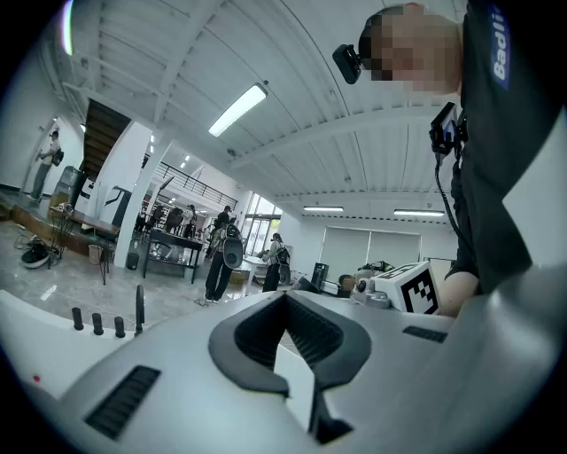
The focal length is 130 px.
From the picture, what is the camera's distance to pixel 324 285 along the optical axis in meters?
4.404

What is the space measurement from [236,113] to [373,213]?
169.58 inches

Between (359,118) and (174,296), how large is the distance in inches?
139.69

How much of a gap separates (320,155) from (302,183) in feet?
3.774

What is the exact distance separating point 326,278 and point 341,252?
1.155m

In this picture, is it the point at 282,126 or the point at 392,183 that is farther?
the point at 392,183

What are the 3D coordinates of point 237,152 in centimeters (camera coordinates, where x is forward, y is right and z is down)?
(264.8, -102.5, -162.2)

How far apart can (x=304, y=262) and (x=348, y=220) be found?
2.354m

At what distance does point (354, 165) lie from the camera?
6.999ft

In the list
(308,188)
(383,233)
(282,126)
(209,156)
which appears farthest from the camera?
(383,233)

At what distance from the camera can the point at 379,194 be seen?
8.434 feet

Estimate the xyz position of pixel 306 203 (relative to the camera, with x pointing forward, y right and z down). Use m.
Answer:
(4.252, 0.706, -0.739)

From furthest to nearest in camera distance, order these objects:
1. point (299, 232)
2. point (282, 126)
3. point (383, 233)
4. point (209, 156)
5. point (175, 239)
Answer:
point (299, 232)
point (383, 233)
point (209, 156)
point (175, 239)
point (282, 126)

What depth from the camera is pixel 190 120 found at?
179.8 cm

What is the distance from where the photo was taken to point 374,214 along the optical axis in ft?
12.394

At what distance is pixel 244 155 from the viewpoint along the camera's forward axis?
8.538 ft

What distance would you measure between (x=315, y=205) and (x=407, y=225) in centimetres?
319.7

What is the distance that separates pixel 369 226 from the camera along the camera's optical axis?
4.221 m

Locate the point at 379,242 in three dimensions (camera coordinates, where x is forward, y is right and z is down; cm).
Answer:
(405.5, 331.5, 56.7)

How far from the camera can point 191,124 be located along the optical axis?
1916mm

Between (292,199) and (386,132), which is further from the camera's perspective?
(292,199)

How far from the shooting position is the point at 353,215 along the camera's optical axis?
4424mm

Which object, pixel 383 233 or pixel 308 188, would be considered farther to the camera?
pixel 383 233
